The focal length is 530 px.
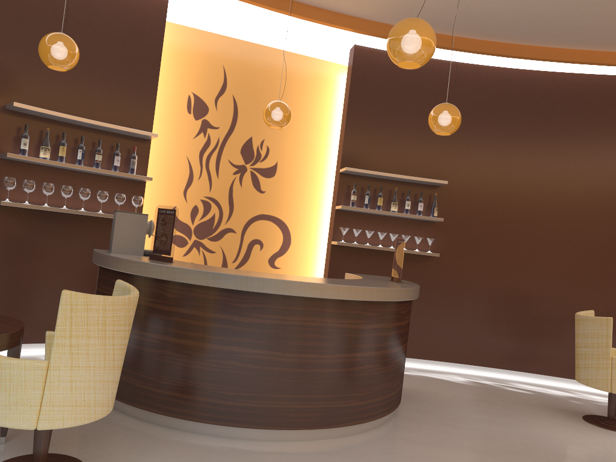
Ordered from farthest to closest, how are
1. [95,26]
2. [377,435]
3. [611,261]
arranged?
[611,261] > [95,26] > [377,435]

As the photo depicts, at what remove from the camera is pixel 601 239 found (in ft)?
21.0

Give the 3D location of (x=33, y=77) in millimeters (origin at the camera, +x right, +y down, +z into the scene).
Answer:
(-2543, -1418, 4940)

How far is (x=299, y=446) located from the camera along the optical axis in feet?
11.8

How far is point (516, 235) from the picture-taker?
258 inches

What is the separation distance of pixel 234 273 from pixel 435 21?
13.4 feet

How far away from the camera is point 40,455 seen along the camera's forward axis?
9.05ft

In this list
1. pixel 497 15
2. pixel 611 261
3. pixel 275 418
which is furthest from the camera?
pixel 611 261

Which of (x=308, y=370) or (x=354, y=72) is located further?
(x=354, y=72)

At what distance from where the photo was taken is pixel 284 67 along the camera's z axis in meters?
6.92

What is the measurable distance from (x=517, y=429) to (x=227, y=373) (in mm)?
2609

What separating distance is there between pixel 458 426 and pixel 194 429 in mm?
2181

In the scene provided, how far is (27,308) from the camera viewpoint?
503 cm

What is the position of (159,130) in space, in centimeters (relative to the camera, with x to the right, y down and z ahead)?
(-178, -121, 640)

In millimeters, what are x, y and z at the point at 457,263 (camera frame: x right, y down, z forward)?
(1840, 404, 6567)

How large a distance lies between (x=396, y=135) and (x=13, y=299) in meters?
4.51

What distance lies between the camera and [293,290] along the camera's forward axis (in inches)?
140

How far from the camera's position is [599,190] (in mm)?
6420

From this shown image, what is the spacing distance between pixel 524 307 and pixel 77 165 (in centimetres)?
526

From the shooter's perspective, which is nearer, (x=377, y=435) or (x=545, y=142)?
(x=377, y=435)

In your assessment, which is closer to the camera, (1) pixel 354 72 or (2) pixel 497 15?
(2) pixel 497 15

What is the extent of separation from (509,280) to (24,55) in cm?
576

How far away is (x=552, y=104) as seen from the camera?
6548mm
